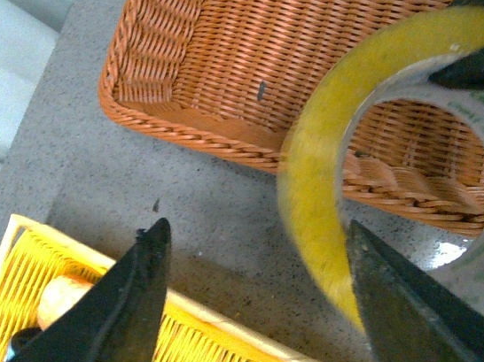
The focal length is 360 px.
When the tape seen at (x=389, y=66) and the basket seen at (x=199, y=341) are compared by distance to the fingertips, the closer is the tape.
